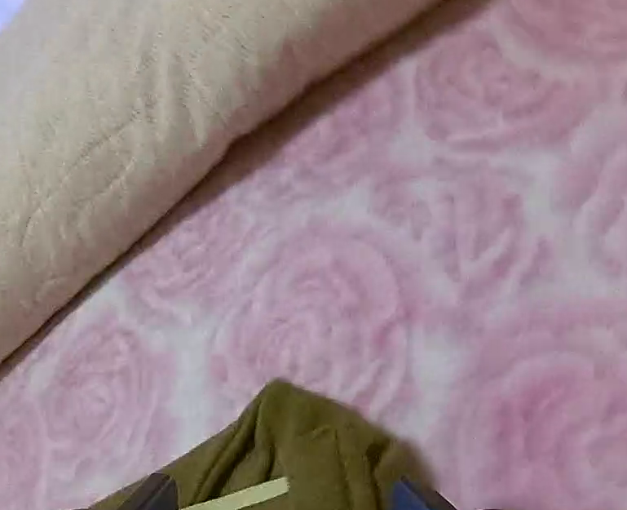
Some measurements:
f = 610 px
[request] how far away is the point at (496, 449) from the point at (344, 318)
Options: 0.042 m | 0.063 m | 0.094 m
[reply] 0.094 m
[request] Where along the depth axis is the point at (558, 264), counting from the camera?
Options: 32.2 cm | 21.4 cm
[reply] 21.4 cm
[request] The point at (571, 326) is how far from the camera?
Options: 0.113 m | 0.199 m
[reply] 0.199 m
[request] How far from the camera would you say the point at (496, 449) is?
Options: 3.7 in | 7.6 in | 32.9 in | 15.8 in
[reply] 7.6 in
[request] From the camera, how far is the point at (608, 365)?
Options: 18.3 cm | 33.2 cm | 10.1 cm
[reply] 18.3 cm
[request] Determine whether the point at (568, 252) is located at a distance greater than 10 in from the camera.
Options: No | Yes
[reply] No
